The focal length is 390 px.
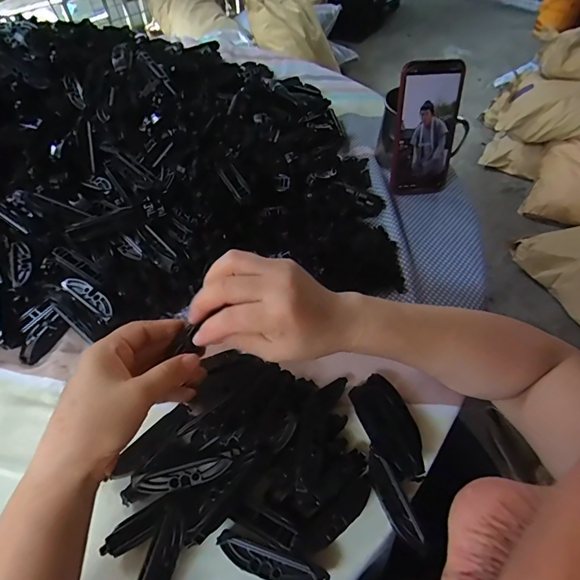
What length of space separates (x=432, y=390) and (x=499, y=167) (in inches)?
82.76

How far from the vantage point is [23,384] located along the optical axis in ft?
1.204

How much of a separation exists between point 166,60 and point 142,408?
0.462m

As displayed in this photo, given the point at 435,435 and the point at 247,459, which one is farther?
the point at 435,435

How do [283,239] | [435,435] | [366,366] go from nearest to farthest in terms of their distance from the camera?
[435,435]
[366,366]
[283,239]

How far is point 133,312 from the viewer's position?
1.330ft

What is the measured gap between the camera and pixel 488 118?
2177 millimetres

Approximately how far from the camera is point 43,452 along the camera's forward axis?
0.728 feet

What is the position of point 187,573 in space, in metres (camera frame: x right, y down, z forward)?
(-0.074, 0.204, 0.283)

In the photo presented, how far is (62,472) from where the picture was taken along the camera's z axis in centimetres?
22.0

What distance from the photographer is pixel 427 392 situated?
14.39 inches

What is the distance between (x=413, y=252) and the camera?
47.6 cm

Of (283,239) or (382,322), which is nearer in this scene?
(382,322)

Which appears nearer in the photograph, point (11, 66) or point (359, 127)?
point (11, 66)

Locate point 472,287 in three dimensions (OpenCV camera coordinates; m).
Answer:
(0.210, -0.003, 0.452)

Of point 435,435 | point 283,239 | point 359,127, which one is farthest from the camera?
point 359,127

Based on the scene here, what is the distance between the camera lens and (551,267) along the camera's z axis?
144.5cm

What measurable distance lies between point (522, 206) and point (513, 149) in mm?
336

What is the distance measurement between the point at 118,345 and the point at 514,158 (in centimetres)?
222.3

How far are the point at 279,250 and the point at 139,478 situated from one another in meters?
0.275

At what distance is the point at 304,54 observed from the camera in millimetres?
2049

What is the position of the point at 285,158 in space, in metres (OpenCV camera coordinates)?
(-0.006, -0.155, 0.466)

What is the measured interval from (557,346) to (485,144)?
2.204 meters
